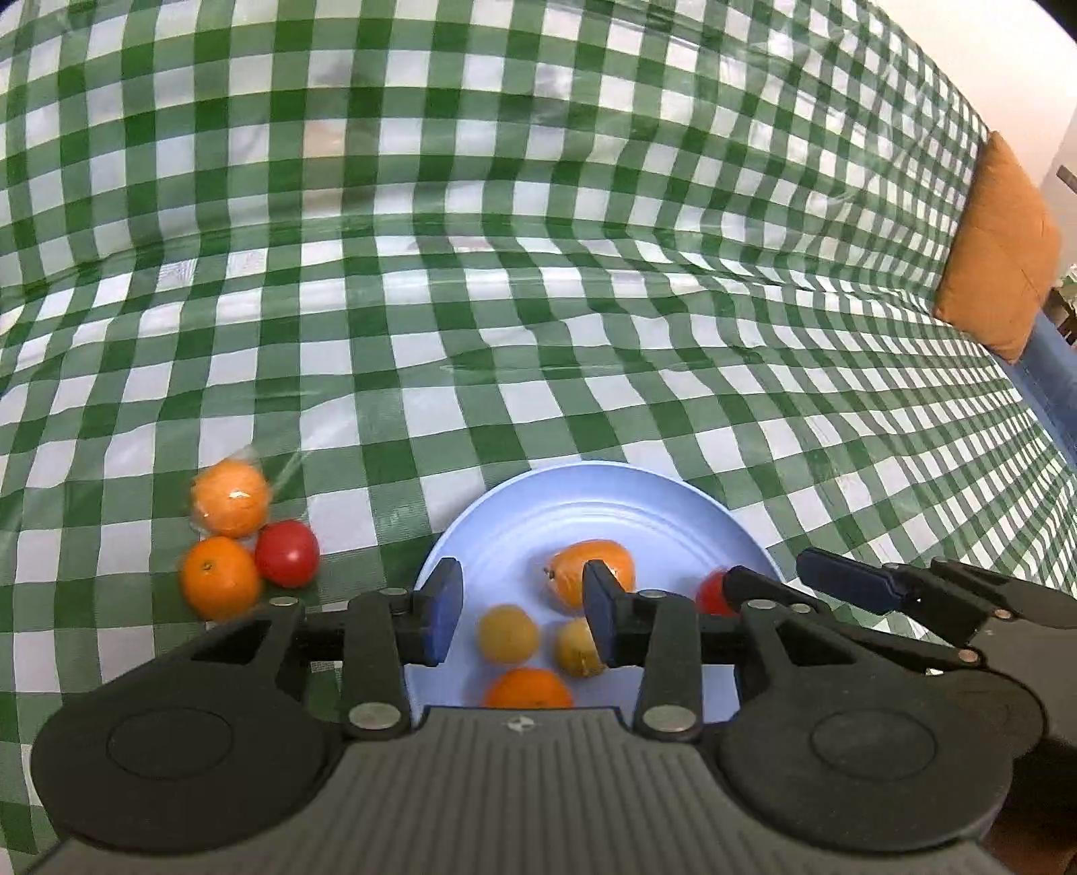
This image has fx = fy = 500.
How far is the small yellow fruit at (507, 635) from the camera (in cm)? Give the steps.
Physical size ~ 2.7 cm
Endpoints: (477, 635), (539, 635)
Size in the image = 539 - 477 = 62 px
Depth = focal length * physical size / size in the image = 500 * 2.7 / 62 = 21.8 cm
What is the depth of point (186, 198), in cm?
28.8
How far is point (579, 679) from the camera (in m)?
0.206
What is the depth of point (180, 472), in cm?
22.2
